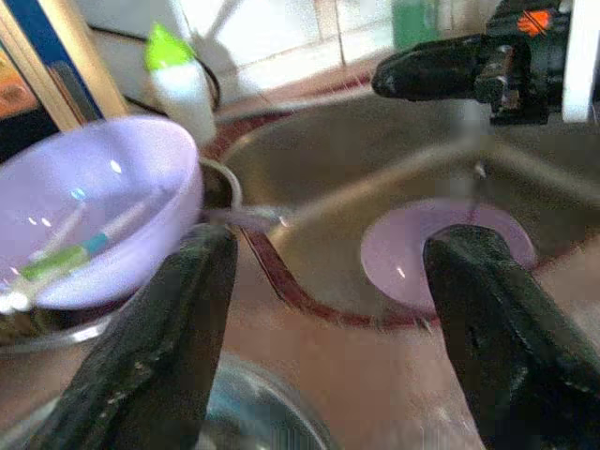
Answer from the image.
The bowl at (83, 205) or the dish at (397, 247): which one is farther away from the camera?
the dish
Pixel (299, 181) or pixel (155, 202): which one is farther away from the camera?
pixel (299, 181)
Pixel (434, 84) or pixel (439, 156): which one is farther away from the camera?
pixel (439, 156)
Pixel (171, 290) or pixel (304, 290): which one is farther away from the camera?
pixel (304, 290)
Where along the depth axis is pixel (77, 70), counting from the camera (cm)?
~27.5 cm
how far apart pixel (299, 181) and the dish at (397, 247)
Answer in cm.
~14.7 cm
